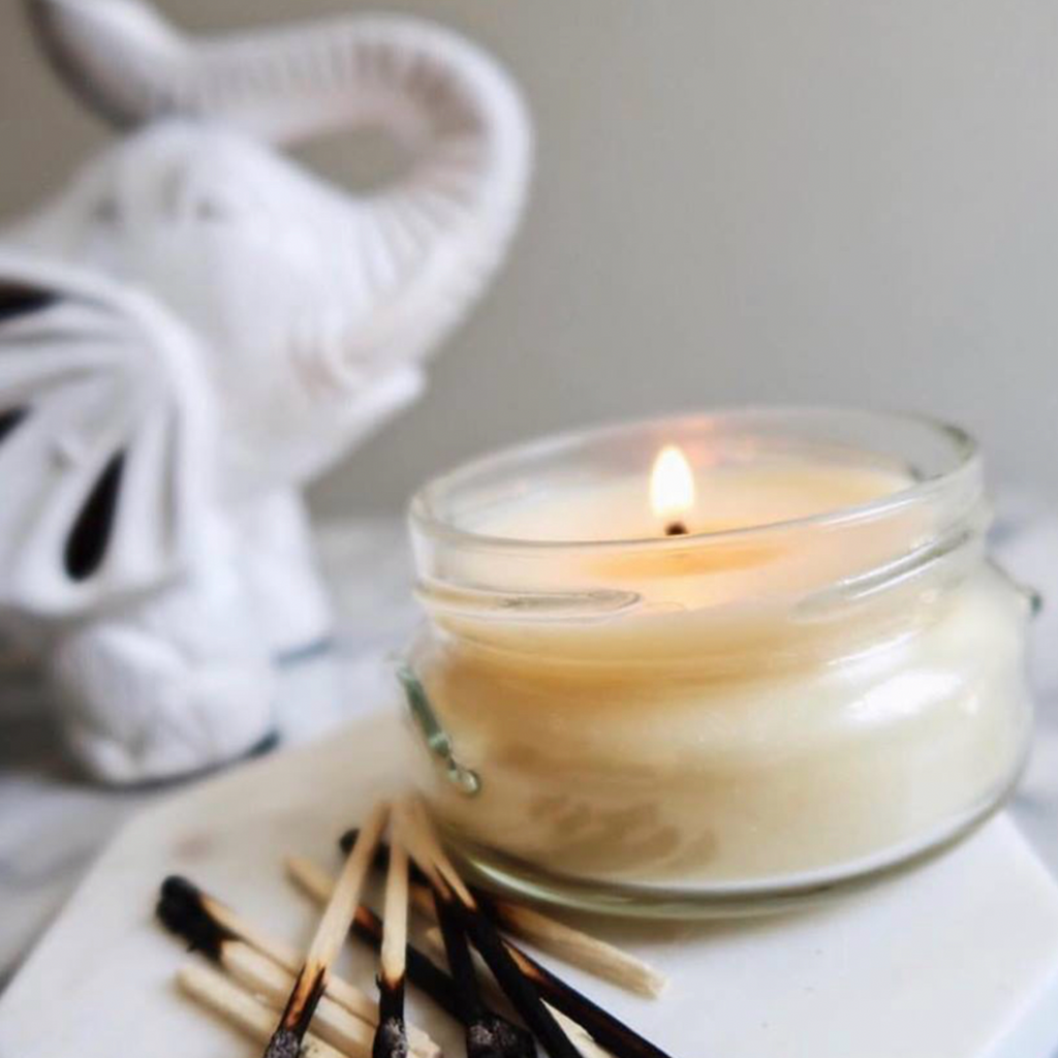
Judging by the image, how wide do you think the glass jar candle seen at x=714, y=659 is? Give it in inches. Return JSON.
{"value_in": 3.1}
Roughly how long would you say the matchstick seen at x=553, y=934 is? Give it in inches. Return JSON.
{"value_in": 1.8}
What's the depth of the matchstick seen at x=553, y=934 in this frame? Give it in inches. Return JSON.
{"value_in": 8.9}
